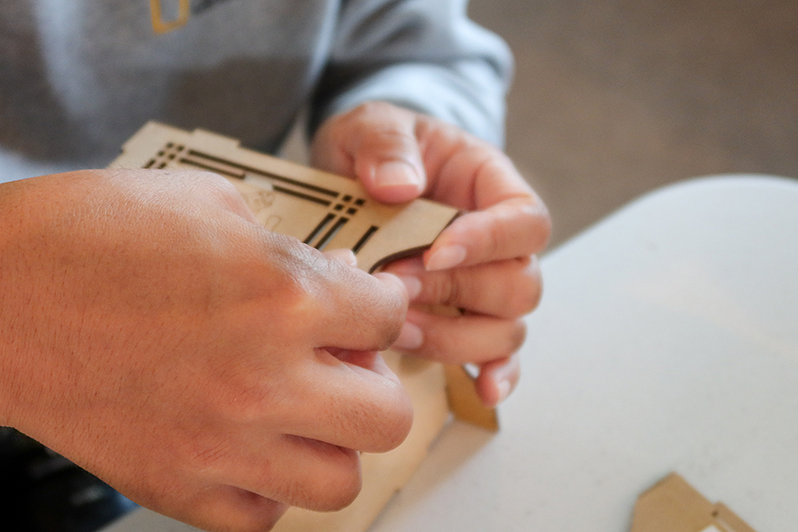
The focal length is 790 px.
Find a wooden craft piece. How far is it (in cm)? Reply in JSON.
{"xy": [297, 195], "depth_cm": 28.7}
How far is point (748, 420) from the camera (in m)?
0.310
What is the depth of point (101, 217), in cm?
23.3
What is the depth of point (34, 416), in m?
0.232
